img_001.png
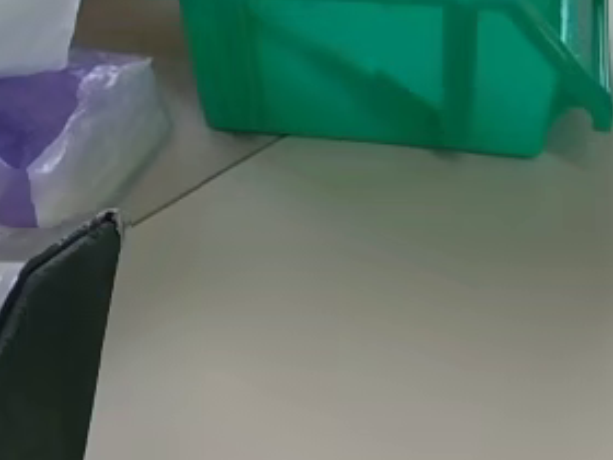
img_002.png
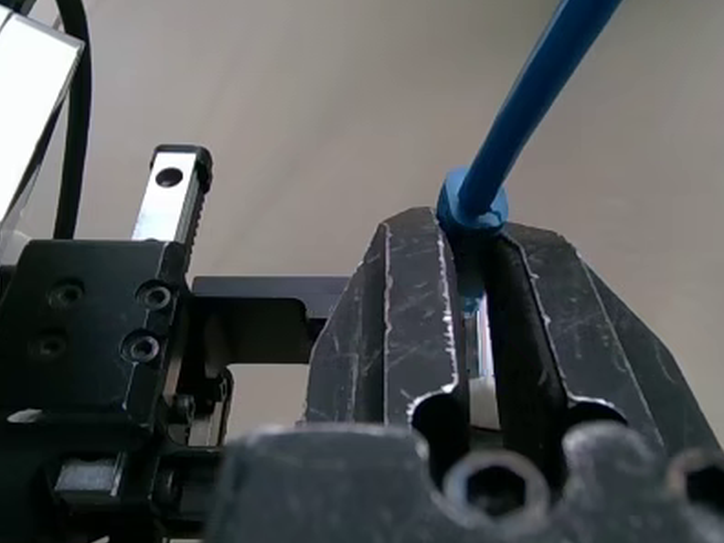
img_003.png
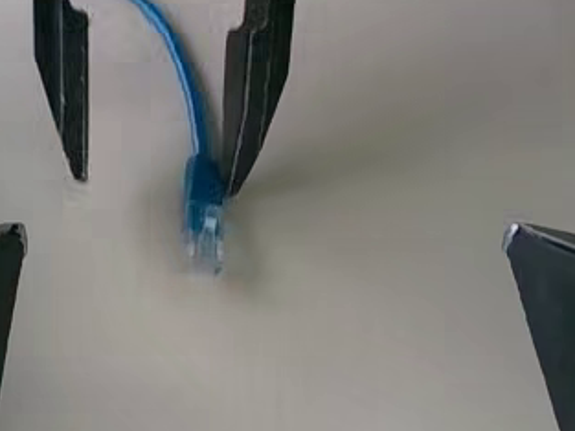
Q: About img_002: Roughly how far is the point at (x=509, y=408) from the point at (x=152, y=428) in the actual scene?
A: 5.7 centimeters
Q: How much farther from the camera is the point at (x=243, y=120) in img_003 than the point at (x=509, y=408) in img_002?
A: 13.5 centimeters
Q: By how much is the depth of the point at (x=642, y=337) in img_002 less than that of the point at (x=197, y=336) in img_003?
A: 13.2 centimeters
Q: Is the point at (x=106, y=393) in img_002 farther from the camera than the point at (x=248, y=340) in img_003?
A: Nope
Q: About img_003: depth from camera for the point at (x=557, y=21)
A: 27.9 centimeters
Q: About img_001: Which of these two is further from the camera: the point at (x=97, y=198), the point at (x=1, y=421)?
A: The point at (x=97, y=198)
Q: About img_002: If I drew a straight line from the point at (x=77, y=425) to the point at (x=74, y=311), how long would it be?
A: 1.8 centimeters
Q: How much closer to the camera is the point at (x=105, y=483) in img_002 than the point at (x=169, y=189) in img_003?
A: 12.1 centimeters
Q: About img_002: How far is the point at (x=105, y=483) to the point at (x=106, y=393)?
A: 1.3 centimeters
